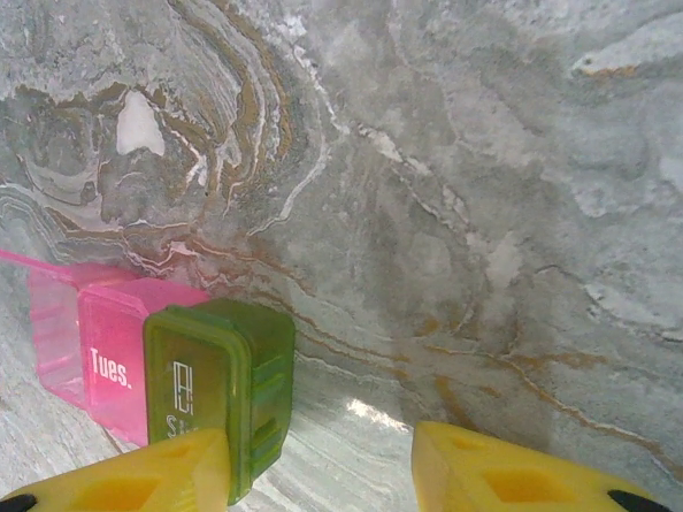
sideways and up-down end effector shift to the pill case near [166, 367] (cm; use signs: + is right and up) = (-3.5, +1.1)
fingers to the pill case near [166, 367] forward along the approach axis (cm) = 1.2
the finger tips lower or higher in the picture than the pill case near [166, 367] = lower
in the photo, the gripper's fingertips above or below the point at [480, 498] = above
